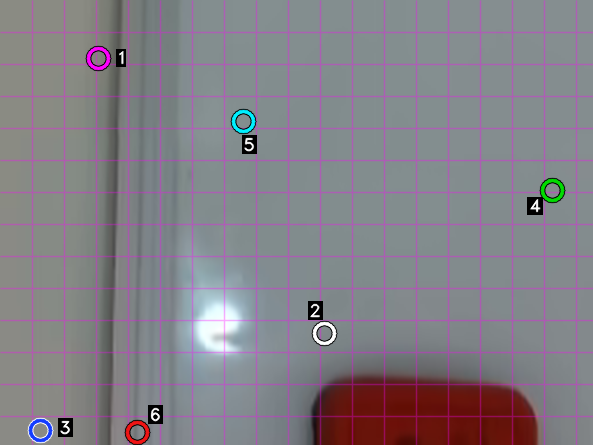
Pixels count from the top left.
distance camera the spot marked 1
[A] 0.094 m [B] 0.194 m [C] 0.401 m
[C]
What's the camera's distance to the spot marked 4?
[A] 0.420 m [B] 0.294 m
[A]
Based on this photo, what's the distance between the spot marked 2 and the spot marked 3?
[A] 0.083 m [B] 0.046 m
[A]
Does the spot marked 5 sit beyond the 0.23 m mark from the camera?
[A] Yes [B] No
[A]
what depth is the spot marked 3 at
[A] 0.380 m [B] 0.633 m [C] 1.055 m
[A]
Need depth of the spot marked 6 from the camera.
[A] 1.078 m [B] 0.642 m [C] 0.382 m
[C]
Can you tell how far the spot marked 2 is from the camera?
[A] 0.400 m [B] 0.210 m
[A]
